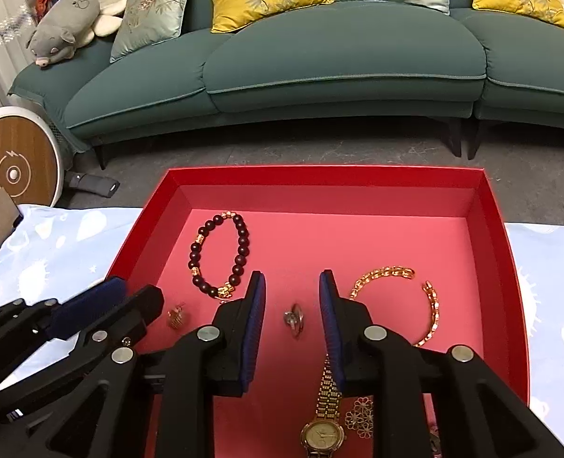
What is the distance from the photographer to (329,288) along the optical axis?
108mm

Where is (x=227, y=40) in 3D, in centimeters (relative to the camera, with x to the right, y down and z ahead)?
(-16.9, -56.0, 72.0)

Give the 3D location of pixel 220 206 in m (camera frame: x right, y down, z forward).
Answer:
(-0.051, -0.019, 0.240)

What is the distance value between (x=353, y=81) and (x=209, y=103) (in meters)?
0.384

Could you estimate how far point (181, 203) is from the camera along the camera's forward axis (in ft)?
0.778

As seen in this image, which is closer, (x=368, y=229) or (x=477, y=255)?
(x=477, y=255)

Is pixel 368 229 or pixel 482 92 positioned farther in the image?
pixel 482 92

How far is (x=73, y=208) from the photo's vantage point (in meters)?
1.016

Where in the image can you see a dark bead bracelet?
(220,258)

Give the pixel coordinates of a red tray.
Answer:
(324,176)

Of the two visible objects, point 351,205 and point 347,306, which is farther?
point 351,205

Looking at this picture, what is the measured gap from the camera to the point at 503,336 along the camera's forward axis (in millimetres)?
110

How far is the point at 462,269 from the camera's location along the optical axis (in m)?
0.165

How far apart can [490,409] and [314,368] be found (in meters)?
0.117

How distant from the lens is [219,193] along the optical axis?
22.9 centimetres

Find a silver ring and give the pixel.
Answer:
[295,317]

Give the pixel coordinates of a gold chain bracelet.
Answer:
(403, 297)

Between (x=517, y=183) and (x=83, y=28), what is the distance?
170.6 cm

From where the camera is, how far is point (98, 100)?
0.770 meters

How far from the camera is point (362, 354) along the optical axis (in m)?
0.076

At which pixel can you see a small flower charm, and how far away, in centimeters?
(361, 412), 13.1 centimeters

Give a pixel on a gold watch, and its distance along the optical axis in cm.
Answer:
(323, 433), 12.2 cm

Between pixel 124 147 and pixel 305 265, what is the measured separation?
4.454 feet
